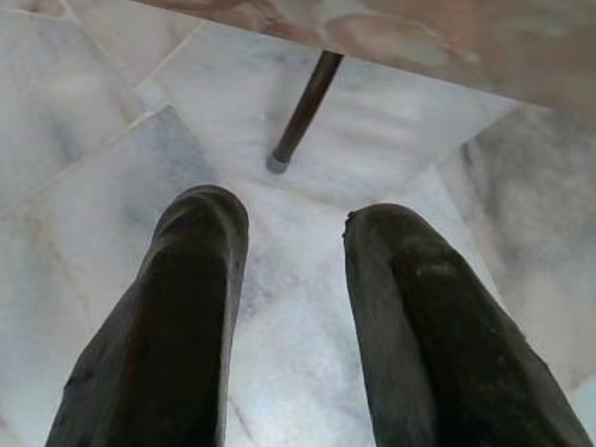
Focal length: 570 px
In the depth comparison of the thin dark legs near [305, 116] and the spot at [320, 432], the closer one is the thin dark legs near [305, 116].
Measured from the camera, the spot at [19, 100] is 26.1 inches away.
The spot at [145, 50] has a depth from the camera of 27.1 inches.
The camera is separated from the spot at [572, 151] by 29.9 inches.
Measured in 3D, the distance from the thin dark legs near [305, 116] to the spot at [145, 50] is 9.7 inches.
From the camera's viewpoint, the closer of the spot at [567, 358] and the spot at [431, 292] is the spot at [431, 292].
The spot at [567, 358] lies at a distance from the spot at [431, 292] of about 29.7 inches.
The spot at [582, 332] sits 29.3 inches from the camera.
